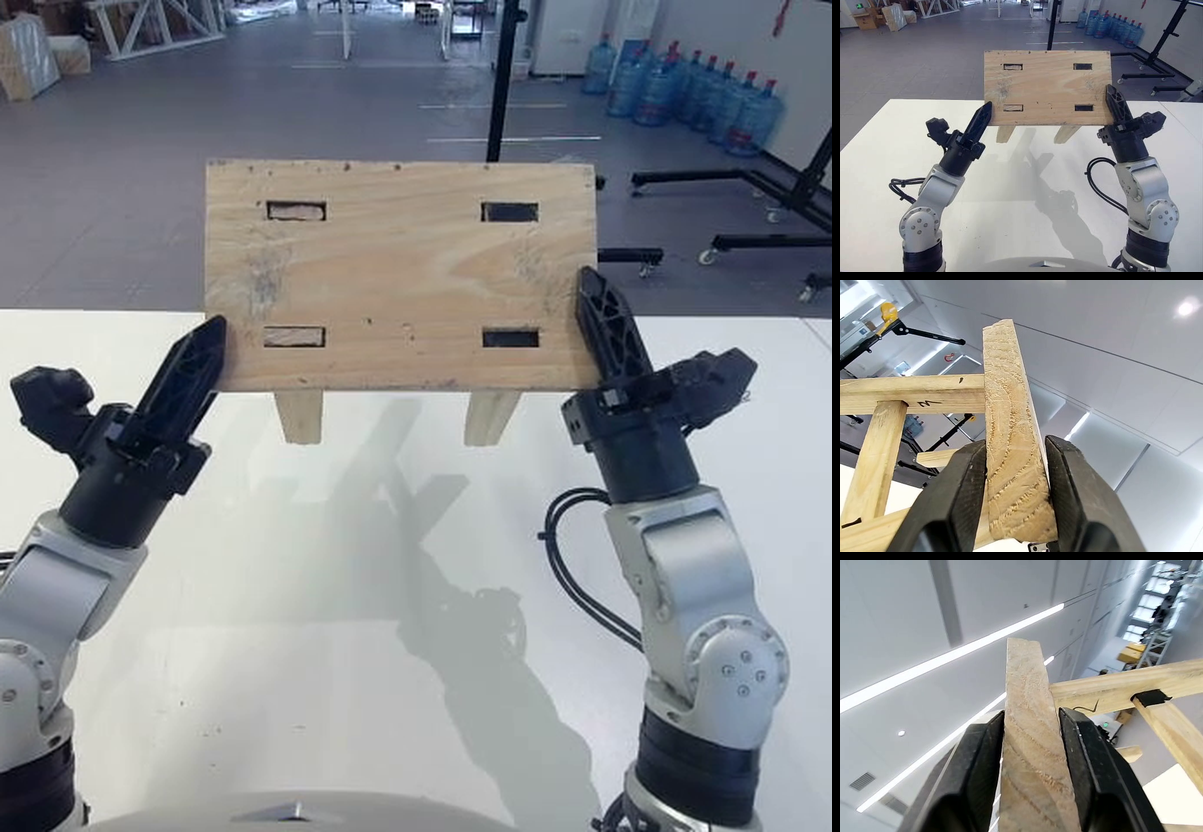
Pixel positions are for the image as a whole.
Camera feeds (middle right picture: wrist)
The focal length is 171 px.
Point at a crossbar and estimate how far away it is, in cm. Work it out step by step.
Location: (874, 456)
Edge pixels: (857, 460), (893, 471)
Span in pixels = √((893 − 857)² + (471 − 460)²) = 38 px
Actual span ≈ 3.1 cm
Depth = focal length × actual span / span in pixels = 171 × 3.1 / 38 = 14.0 cm
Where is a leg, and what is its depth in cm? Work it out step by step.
Location: (908, 393)
Edge pixels: (912, 376), (912, 413)
Span in pixels = 413 − 376 = 37 px
Actual span ≈ 3.6 cm
Depth = focal length × actual span / span in pixels = 171 × 3.6 / 37 = 16.6 cm
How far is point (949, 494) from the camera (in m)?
0.057
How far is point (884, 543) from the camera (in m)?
0.094
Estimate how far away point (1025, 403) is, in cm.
10.1
